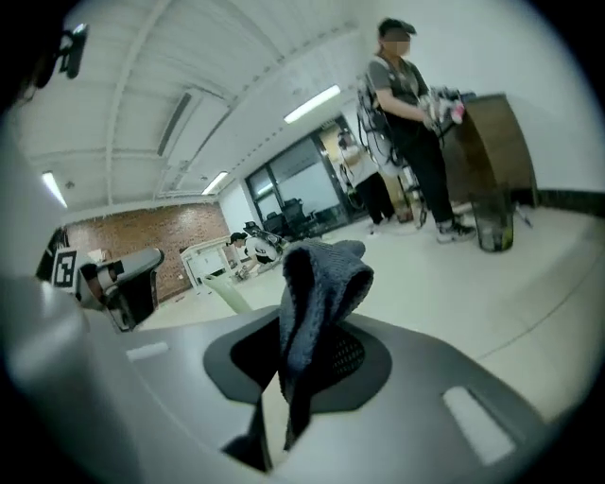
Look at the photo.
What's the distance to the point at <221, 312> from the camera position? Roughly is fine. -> approximately 3 ft
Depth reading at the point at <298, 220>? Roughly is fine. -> approximately 10 ft
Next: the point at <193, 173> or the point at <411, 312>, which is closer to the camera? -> the point at <411, 312>
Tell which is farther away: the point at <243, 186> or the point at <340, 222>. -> the point at <243, 186>
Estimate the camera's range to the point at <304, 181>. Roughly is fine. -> approximately 12 ft
